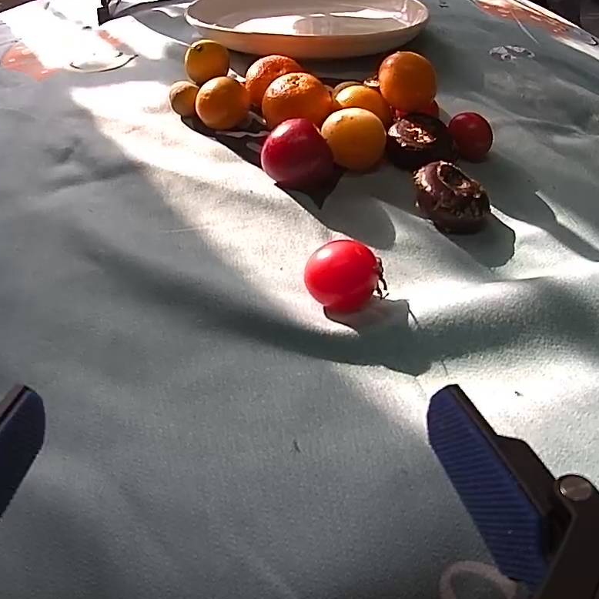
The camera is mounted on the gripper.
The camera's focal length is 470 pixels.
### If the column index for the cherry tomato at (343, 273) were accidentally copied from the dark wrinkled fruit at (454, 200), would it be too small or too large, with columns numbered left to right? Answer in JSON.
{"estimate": "too large"}

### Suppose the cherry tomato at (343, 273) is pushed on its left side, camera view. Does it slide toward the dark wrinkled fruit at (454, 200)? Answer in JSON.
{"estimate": "yes"}

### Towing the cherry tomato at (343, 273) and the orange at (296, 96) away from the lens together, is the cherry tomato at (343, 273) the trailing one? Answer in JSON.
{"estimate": "yes"}

